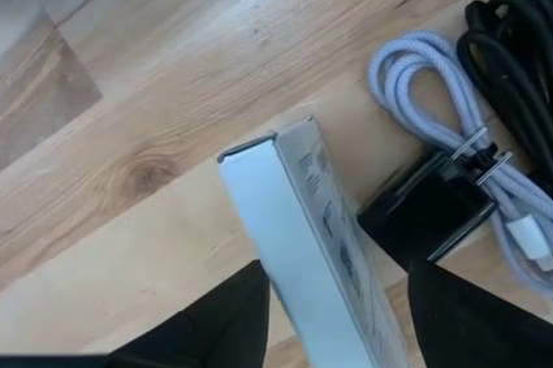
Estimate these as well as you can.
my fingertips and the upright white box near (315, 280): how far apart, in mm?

Estimated at 17 millimeters.

